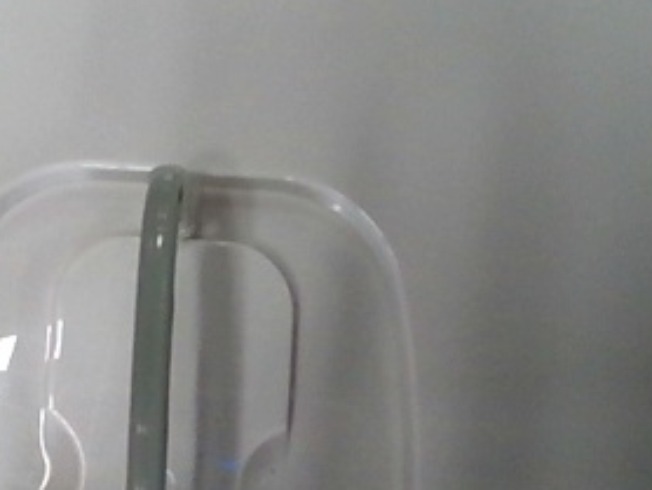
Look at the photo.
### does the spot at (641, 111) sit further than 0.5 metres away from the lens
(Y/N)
N

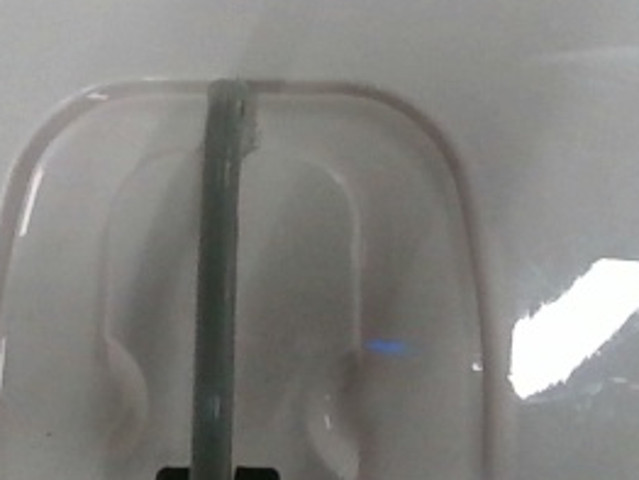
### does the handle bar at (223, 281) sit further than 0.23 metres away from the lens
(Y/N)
N

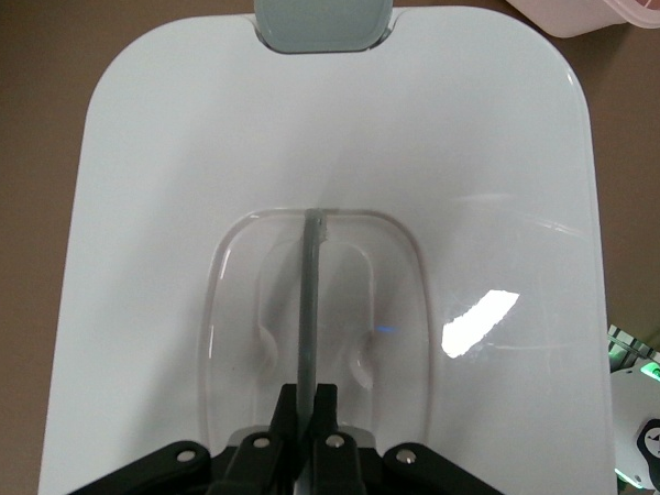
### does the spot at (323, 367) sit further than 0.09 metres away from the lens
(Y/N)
Y

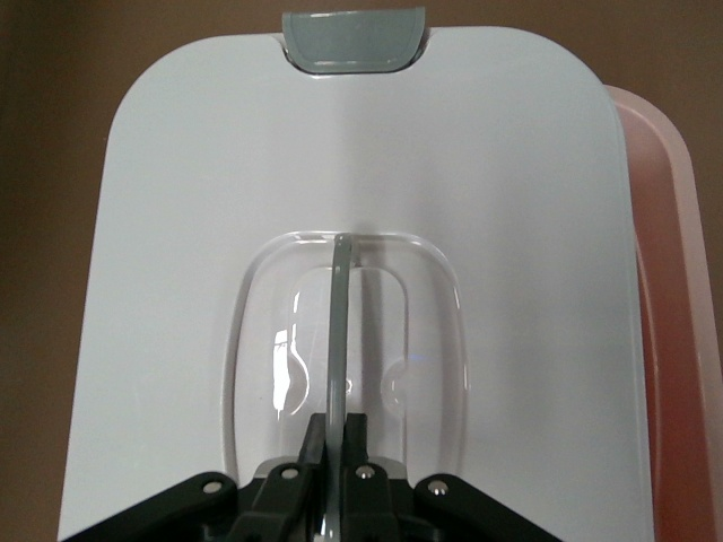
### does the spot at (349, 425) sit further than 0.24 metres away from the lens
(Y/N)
N

